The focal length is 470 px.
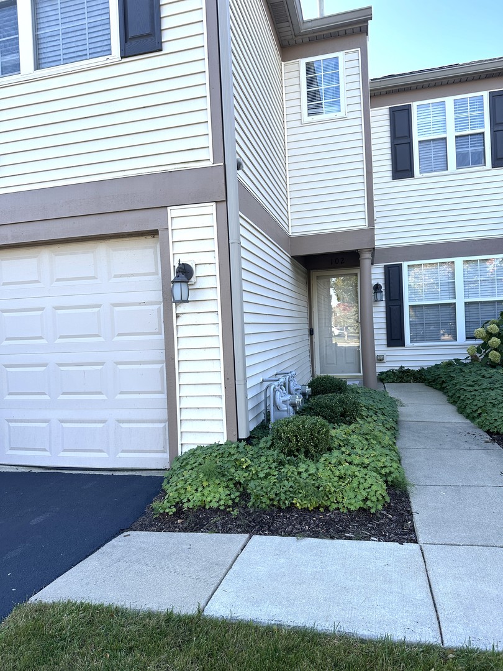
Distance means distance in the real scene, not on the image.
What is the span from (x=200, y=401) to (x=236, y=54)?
3.48m

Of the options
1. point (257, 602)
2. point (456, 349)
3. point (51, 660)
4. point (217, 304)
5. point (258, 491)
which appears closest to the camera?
point (51, 660)

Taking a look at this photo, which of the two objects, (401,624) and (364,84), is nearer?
(401,624)

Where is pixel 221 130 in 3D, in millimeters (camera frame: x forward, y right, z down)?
(4234, -273, -1861)

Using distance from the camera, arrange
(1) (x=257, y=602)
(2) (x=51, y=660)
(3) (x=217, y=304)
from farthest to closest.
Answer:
(3) (x=217, y=304) → (1) (x=257, y=602) → (2) (x=51, y=660)

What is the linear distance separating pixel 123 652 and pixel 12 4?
5.95m

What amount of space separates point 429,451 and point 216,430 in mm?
2300

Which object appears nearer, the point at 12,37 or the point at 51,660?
the point at 51,660

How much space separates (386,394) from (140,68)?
5.27 meters

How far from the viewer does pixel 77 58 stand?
4652mm

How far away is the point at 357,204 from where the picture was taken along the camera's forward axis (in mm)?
7234

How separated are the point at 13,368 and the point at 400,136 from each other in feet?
28.6

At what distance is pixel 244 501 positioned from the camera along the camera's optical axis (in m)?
3.61

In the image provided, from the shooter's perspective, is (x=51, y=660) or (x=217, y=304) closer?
(x=51, y=660)

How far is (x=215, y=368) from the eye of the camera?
429cm

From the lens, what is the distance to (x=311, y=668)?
6.33ft

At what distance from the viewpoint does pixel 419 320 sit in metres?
9.73

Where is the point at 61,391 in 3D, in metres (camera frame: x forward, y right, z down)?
(4.82, -1.96, 0.57)

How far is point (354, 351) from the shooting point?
9336 millimetres

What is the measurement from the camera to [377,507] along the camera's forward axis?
3.44 metres

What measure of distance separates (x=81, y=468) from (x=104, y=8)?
4583 mm

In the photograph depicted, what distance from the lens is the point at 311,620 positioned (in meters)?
2.25

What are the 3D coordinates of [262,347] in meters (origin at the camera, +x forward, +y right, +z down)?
(5.25, 0.13, 0.14)
